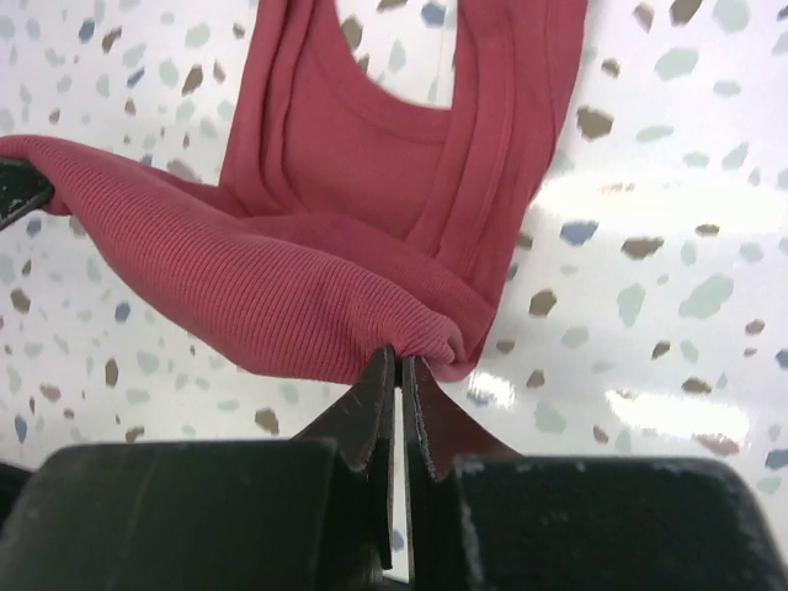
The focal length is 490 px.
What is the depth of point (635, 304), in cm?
25.0
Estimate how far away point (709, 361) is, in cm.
24.3
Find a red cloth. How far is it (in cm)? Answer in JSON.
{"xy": [357, 227], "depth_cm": 25.7}
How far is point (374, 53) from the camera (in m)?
0.279
